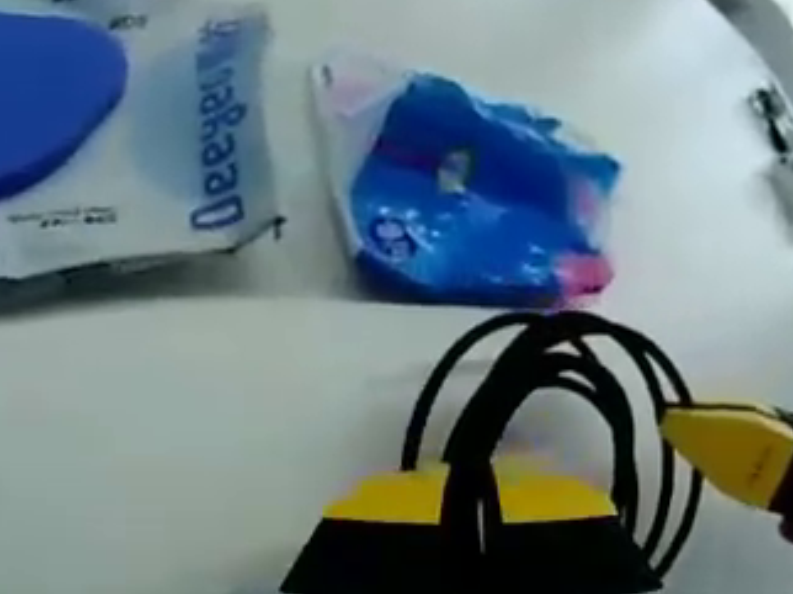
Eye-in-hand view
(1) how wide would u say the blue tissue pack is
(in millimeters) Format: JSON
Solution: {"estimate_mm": 76}
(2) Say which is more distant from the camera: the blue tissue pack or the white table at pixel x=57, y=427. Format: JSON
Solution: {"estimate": "blue tissue pack"}
